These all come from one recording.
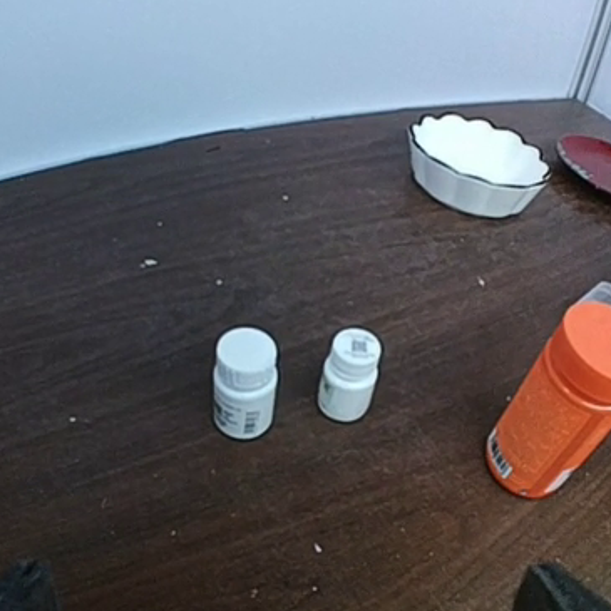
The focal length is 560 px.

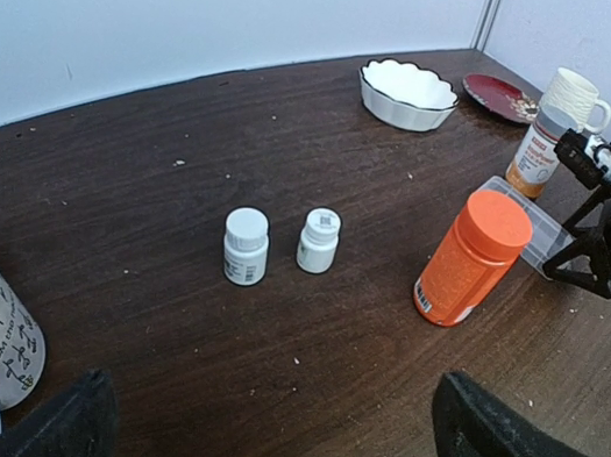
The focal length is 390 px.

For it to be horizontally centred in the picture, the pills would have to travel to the right.
